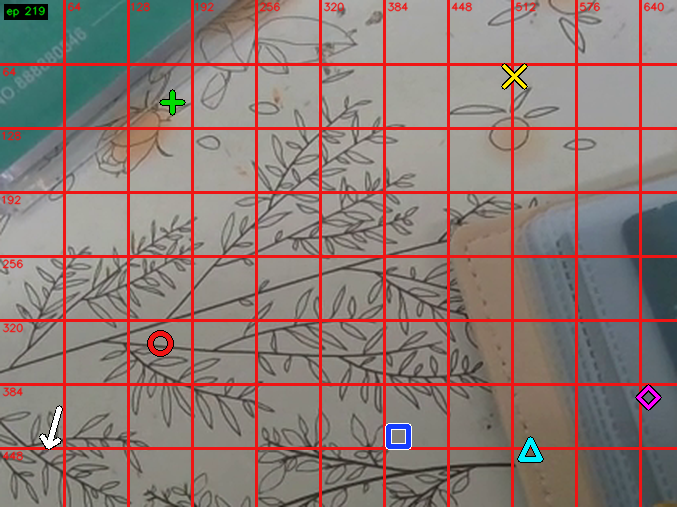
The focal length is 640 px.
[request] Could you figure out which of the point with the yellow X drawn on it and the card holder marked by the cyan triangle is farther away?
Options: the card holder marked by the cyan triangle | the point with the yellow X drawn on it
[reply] the point with the yellow X drawn on it
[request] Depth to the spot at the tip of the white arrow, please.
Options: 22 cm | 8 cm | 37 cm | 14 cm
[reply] 14 cm
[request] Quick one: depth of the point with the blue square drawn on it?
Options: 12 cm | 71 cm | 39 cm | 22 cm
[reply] 12 cm
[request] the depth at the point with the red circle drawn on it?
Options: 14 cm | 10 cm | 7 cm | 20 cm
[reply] 14 cm
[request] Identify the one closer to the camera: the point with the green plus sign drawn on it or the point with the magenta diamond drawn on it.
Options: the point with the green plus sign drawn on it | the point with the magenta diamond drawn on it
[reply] the point with the magenta diamond drawn on it
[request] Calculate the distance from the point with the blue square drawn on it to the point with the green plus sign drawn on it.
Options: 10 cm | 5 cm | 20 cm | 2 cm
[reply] 10 cm
